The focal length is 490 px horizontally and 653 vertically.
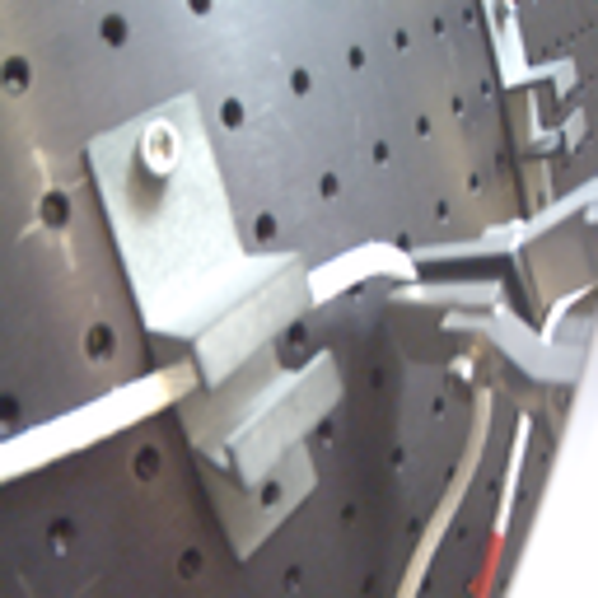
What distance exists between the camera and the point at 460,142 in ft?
0.608

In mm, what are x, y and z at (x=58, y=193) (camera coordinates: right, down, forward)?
(-55, -18, 101)

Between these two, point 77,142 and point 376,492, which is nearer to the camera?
point 77,142

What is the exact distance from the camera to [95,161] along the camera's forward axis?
0.327 feet

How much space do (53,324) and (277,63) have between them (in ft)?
0.263

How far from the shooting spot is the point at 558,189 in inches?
9.68

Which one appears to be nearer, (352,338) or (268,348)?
(268,348)

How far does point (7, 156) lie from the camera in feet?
0.297

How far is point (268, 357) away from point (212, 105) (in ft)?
0.169

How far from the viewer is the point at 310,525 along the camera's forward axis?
14.2 centimetres

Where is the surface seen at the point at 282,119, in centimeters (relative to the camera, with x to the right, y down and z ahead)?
(-0.6, -3.9, 13.4)

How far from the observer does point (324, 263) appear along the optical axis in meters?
0.144

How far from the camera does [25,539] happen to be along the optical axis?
93mm

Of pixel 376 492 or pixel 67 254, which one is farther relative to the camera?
pixel 376 492

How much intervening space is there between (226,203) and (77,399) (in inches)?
1.99

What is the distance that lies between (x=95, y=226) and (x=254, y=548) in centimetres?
7.5

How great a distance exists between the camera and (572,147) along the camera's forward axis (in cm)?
19.4

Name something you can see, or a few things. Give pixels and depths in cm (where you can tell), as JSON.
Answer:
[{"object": "clip", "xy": [221, 352], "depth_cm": 9.2}, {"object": "cable", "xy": [95, 418]}]
